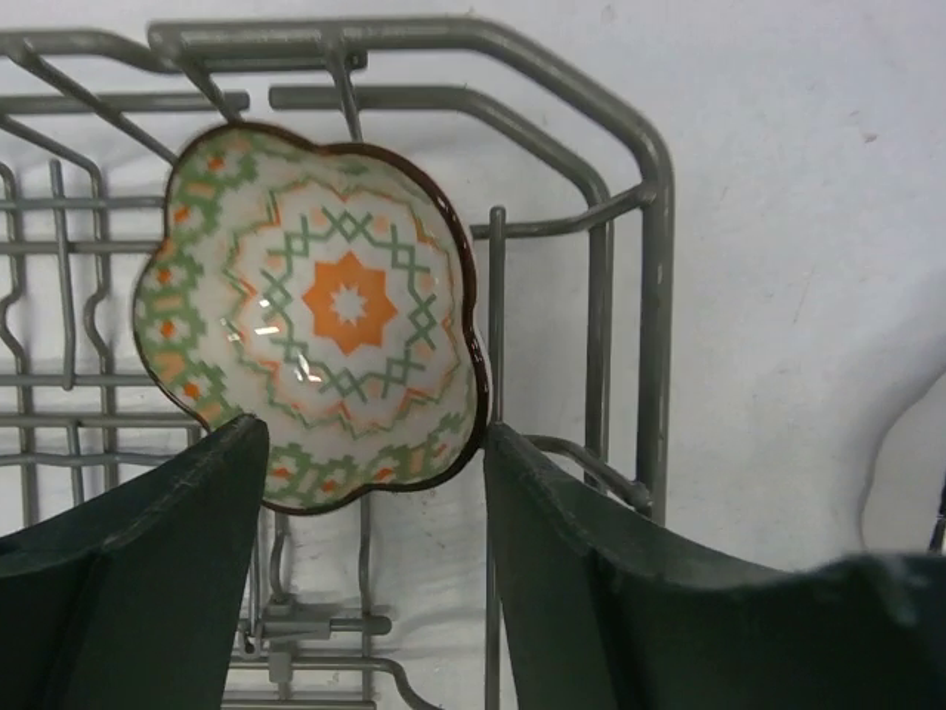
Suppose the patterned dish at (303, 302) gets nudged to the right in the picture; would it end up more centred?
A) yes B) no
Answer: A)
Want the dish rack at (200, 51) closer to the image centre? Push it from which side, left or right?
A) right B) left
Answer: B)
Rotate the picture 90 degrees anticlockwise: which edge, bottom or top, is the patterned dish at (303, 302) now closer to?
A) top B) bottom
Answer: B)
